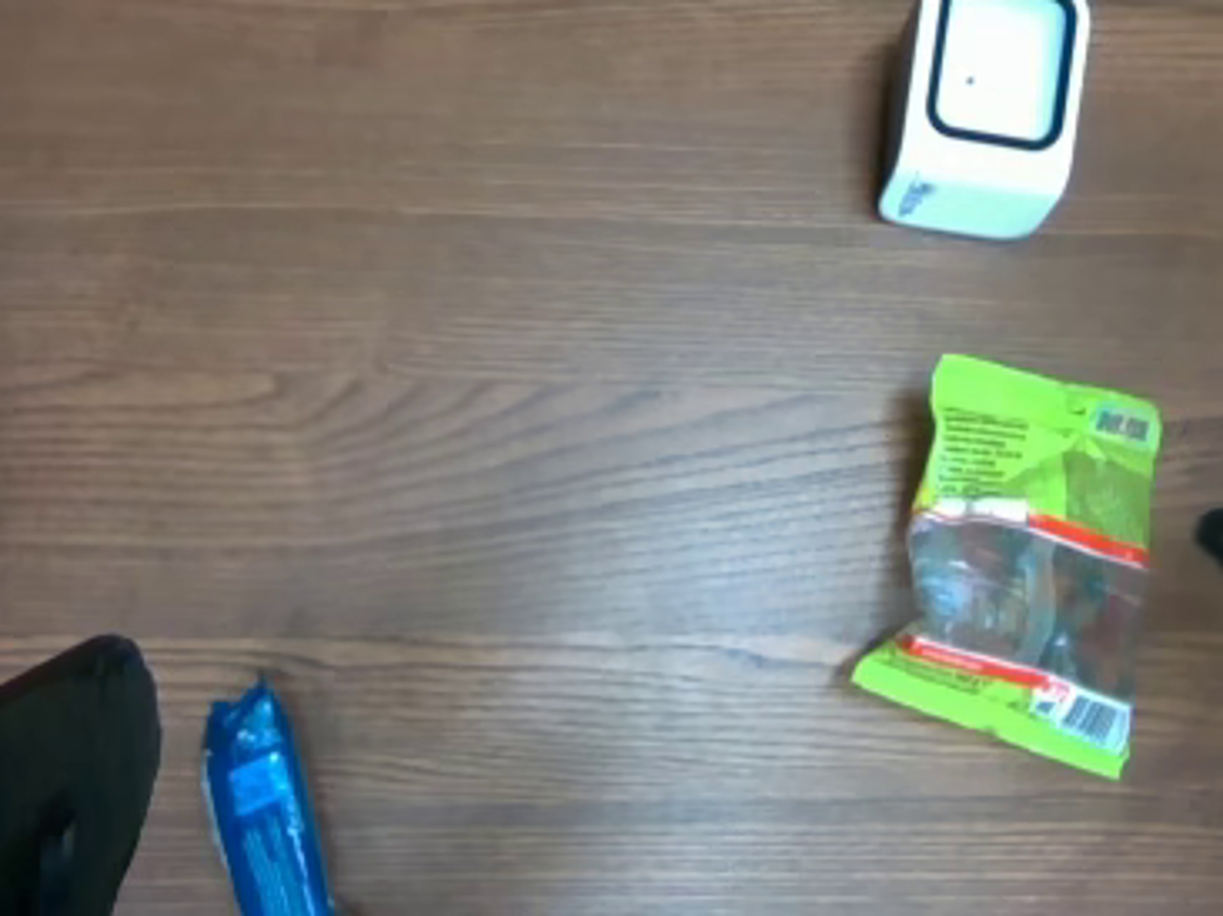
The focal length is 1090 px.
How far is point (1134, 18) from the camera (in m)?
0.666
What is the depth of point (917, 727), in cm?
51.5
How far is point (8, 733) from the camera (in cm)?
7.5
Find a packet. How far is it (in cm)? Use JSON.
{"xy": [1027, 559], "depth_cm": 52.9}
